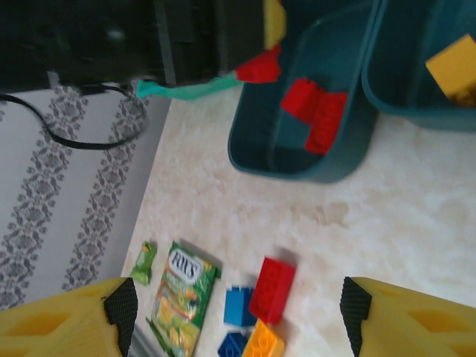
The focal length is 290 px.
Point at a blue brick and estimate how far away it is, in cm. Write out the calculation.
Pixel: (239, 316)
Endpoints: (240, 288), (240, 326)
Size in pixels = 326 - 288 = 38 px
True size ~ 4.1 cm
Depth = focal length * true size / size in pixels = 290 * 4.1 / 38 = 31.3 cm
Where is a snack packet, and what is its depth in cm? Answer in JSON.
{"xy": [179, 309], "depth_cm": 41.8}
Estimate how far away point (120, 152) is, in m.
0.72
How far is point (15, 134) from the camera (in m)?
0.59
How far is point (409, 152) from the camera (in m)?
0.26
